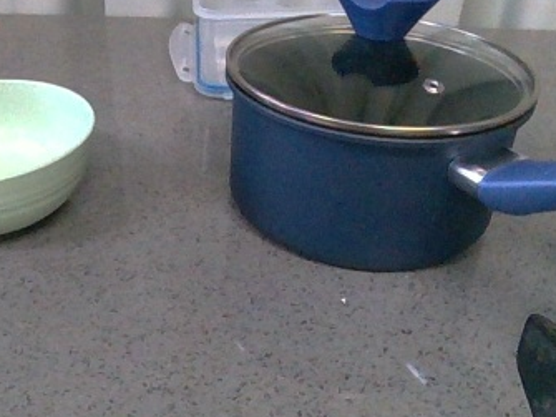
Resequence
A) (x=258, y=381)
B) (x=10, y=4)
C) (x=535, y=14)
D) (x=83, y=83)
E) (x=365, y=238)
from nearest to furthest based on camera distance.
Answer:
(x=258, y=381) → (x=365, y=238) → (x=83, y=83) → (x=10, y=4) → (x=535, y=14)

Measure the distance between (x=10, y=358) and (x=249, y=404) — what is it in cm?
11.0

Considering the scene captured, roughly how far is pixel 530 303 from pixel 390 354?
89 millimetres

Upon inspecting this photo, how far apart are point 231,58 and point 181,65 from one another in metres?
0.222

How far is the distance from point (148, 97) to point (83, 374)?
1.008 ft

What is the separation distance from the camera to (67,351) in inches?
11.68

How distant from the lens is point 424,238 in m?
0.356

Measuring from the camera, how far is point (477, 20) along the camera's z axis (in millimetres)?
767

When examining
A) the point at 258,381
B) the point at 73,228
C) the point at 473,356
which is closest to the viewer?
the point at 258,381

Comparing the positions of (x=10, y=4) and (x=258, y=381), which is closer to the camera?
(x=258, y=381)

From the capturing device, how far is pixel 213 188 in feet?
1.399

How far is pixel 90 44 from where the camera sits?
25.39 inches

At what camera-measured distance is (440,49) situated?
15.74 inches

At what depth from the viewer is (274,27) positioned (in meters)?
0.422

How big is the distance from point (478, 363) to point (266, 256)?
0.389 ft

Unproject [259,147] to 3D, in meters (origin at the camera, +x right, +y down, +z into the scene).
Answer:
(-0.011, -0.033, 0.357)

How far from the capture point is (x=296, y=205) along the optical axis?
1.165 feet

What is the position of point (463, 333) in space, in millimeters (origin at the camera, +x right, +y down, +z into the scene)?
(87, 59, 335)

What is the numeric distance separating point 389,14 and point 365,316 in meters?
0.152

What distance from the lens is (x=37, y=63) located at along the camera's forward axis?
591 mm

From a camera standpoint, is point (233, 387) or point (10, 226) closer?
point (233, 387)

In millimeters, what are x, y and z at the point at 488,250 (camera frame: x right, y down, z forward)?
(117, 23, 395)

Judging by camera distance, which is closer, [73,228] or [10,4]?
[73,228]
